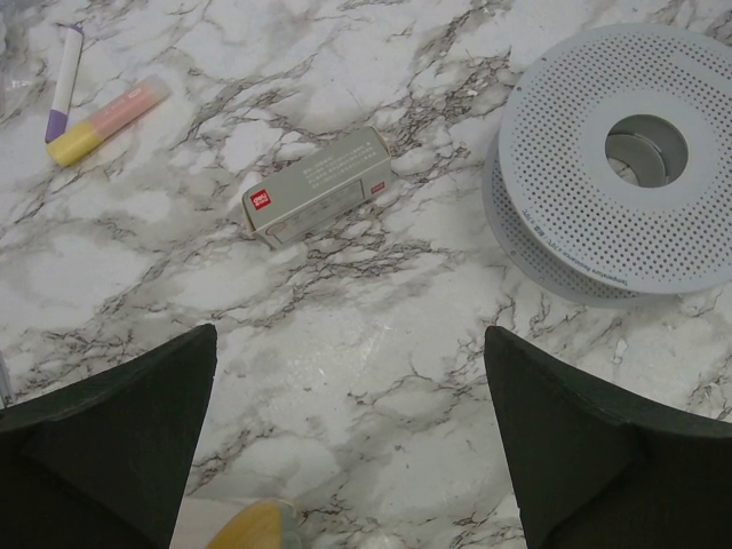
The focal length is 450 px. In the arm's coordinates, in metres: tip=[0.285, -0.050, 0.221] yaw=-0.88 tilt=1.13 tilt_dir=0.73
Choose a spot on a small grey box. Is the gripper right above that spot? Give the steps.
Small grey box: pixel (341, 176)
Where the gripper would land: (382, 372)
Gap right in the picture ≈ -0.026 m
Gap up in the picture ≈ 0.135 m
Picture right, in the arm's axes = (cos(yaw), sin(yaw)) = (cos(-0.88), sin(-0.88)) = (0.637, -0.771)
Picture up, in the arm's axes = (-sin(yaw), cos(yaw)) = (0.771, 0.637)
Move = gap right × picture right + gap up × picture up = -0.026 × (0.637, -0.771) + 0.135 × (0.771, 0.637) = (0.088, 0.106) m
New position = tip + move = (0.285, -0.050) + (0.088, 0.106) = (0.373, 0.056) m
Length of the move = √(0.088² + 0.106²) = 0.138 m
Lined up (within 0.02 m)? 0.138 ≥ 0.02, so no
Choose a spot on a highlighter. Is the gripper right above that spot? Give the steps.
Highlighter: pixel (72, 145)
Where the gripper would land: (382, 372)
Gap right in the picture ≈ -0.272 m
Gap up in the picture ≈ 0.195 m
Picture right, in the arm's axes = (cos(yaw), sin(yaw)) = (cos(-0.88), sin(-0.88)) = (0.637, -0.771)
Picture up, in the arm's axes = (-sin(yaw), cos(yaw)) = (0.771, 0.637)
Move = gap right × picture right + gap up × picture up = -0.272 × (0.637, -0.771) + 0.195 × (0.771, 0.637) = (-0.023, 0.334) m
New position = tip + move = (0.285, -0.050) + (-0.023, 0.334) = (0.262, 0.284) m
Length of the move = √((-0.023)² + 0.334²) = 0.335 m
Lined up (within 0.02 m)? 0.335 ≥ 0.02, so no
